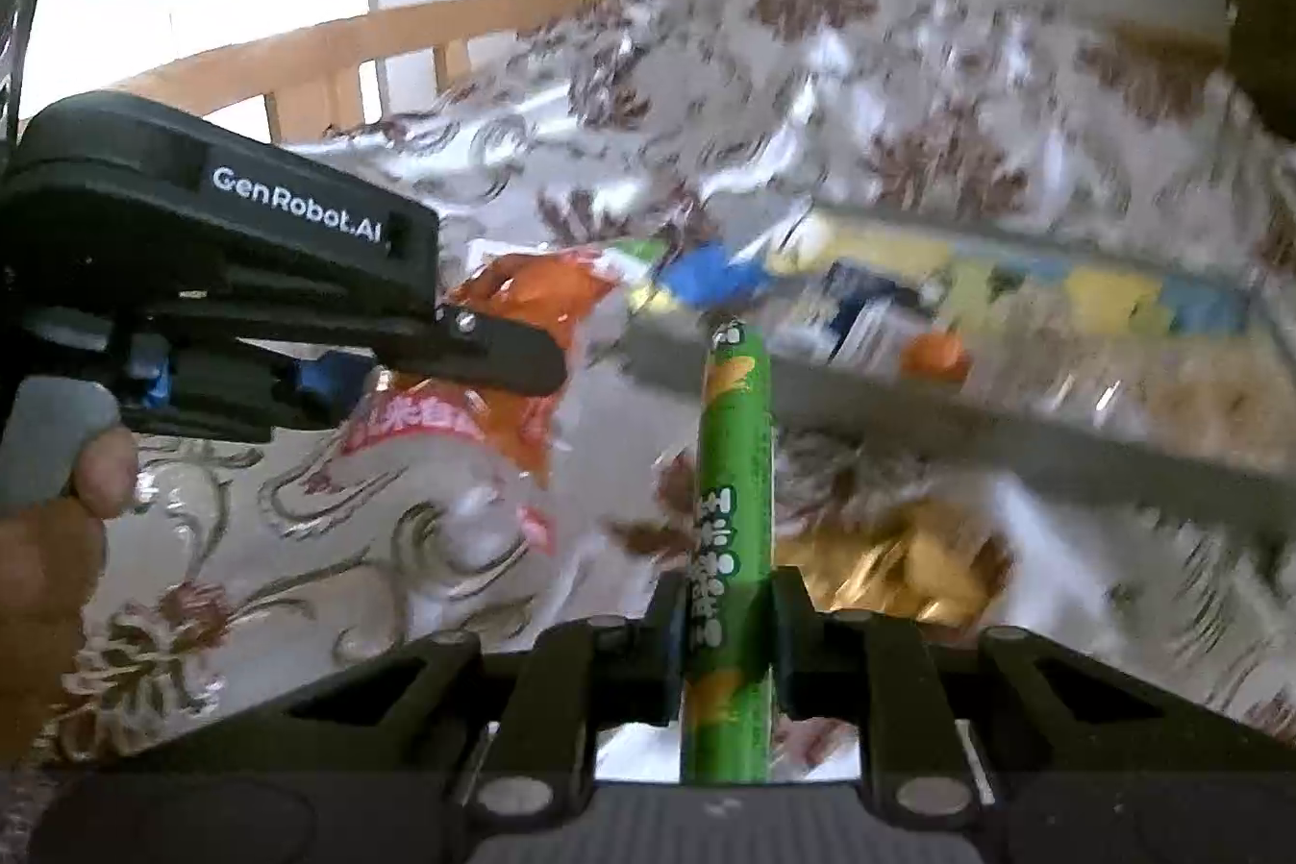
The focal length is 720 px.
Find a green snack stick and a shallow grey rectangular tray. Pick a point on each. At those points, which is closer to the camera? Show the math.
Green snack stick: at (724, 654), depth ≈ 11.7 cm
Shallow grey rectangular tray: at (1071, 462), depth ≈ 27.3 cm
Comparison: 11.7 < 27.3
Closer: green snack stick
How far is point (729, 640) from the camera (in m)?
0.119
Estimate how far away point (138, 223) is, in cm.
7.7
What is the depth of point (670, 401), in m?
0.340
